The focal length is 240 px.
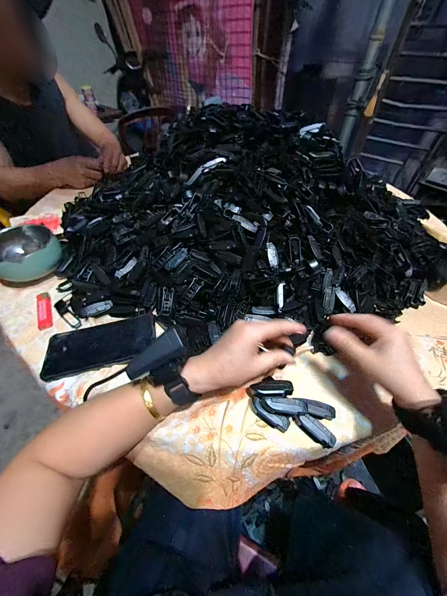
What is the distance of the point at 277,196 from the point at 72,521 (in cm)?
68.3

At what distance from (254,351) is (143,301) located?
0.234 m

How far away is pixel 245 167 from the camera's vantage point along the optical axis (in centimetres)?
46.0

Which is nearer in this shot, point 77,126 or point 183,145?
point 183,145

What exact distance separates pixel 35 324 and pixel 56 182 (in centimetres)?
54.5

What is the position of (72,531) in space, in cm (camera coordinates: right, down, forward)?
(-26.6, 41.0, 41.3)

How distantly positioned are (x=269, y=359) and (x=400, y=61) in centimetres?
263.9

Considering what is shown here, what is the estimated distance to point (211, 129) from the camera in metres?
0.456

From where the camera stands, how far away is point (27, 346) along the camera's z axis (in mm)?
378

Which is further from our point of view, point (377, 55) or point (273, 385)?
point (377, 55)

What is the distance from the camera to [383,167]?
2214mm

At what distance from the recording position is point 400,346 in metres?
0.269

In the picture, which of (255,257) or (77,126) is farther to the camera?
(77,126)

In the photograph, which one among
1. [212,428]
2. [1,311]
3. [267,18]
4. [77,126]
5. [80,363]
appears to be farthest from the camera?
[267,18]

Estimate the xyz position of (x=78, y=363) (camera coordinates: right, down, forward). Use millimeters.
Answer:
(-213, 97, 346)

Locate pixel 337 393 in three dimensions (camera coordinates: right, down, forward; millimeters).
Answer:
(164, 137, 339)

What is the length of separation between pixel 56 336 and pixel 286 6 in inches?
112.14

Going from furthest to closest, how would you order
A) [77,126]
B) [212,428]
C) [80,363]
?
1. [77,126]
2. [80,363]
3. [212,428]

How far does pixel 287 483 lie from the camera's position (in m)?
0.880

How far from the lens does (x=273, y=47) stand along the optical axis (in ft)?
6.581

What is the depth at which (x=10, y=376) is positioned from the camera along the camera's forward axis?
1.184 meters

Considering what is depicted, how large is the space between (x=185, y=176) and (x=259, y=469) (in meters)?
0.477

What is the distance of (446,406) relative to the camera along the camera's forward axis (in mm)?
214
